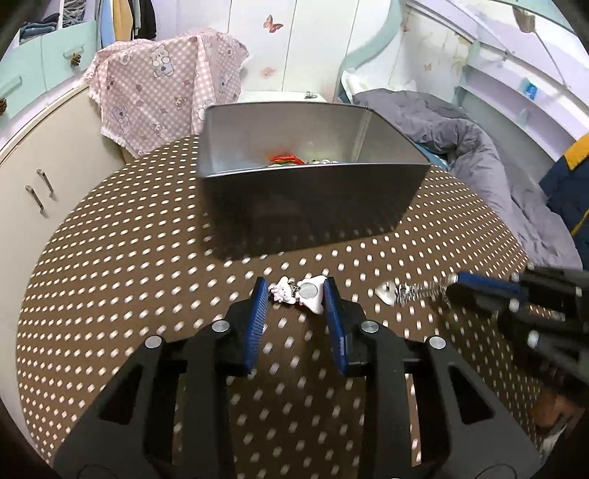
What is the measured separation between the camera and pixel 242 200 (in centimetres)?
10.5

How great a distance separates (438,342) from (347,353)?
3.5 cm

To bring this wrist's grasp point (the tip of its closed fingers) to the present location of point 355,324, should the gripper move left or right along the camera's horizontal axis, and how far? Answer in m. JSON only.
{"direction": "right", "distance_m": 0.024}

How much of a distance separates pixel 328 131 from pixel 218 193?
0.124m

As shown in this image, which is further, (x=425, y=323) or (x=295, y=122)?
(x=295, y=122)

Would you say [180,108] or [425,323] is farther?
[180,108]

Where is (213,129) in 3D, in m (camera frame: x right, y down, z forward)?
(-0.060, -0.072, 0.147)

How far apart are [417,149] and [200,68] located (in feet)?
2.523

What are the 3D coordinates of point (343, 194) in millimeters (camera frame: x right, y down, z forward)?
(26, -19, 123)

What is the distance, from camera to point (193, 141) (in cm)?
23.3

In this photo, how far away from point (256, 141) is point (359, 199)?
95mm

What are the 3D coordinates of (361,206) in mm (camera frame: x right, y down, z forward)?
(41, -13, 137)

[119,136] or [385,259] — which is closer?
[385,259]

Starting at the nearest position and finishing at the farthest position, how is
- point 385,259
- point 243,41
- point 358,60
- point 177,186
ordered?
point 385,259 → point 177,186 → point 243,41 → point 358,60

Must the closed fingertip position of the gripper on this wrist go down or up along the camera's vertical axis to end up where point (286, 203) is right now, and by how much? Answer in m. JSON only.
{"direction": "up", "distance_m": 0.048}

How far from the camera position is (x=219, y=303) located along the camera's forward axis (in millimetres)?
121

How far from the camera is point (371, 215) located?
148 millimetres

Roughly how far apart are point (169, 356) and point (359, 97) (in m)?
1.416

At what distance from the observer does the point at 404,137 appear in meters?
0.149

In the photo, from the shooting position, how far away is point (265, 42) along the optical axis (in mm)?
1071

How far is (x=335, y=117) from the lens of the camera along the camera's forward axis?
17.2 cm

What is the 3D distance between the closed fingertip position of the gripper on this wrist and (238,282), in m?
0.034

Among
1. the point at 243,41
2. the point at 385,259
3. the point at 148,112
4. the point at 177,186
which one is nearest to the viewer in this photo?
the point at 385,259

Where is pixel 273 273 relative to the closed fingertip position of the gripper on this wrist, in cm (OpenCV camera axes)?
(-1.4, -0.6, 0.8)

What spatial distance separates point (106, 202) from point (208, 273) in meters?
0.135

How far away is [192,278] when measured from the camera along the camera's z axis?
128 mm

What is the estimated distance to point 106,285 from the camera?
11.2 cm
